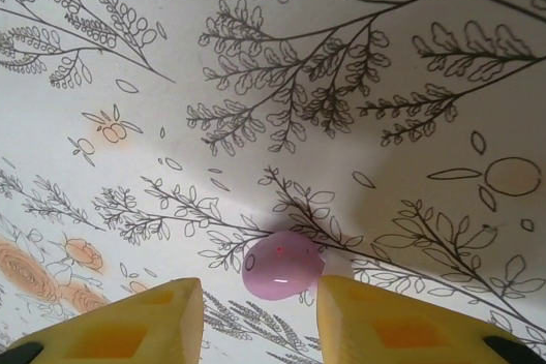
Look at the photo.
between the pinkish-purple earbud and the orange rose @ x=19, y=266 which is further from camera
Use a full sentence.
=> Of the two, the pinkish-purple earbud and the orange rose @ x=19, y=266, the farther is the orange rose.
Edge to edge, how wide is the pinkish-purple earbud? Use a full sentence.
=> A gripper closing on the pinkish-purple earbud needs an opening of about 0.8 inches.
What is the distance between the orange rose @ x=19, y=266 and the pinkish-purple earbud @ x=283, y=265, measured point to point? Use a full sentence.
=> The vector from the orange rose @ x=19, y=266 to the pinkish-purple earbud @ x=283, y=265 has a length of 6.0 inches.
